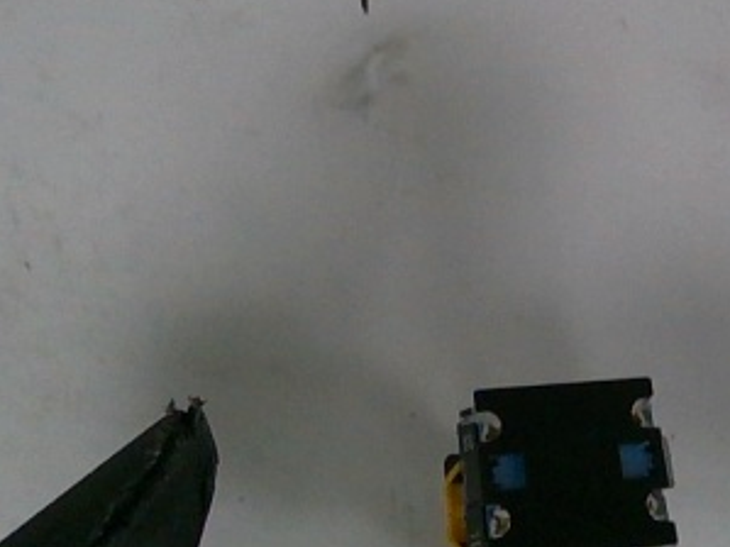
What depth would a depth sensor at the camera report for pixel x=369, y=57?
0.289 m
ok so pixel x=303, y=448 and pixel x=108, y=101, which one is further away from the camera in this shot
pixel x=108, y=101
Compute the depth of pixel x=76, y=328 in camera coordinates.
0.257 m
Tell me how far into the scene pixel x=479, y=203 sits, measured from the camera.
0.268 m
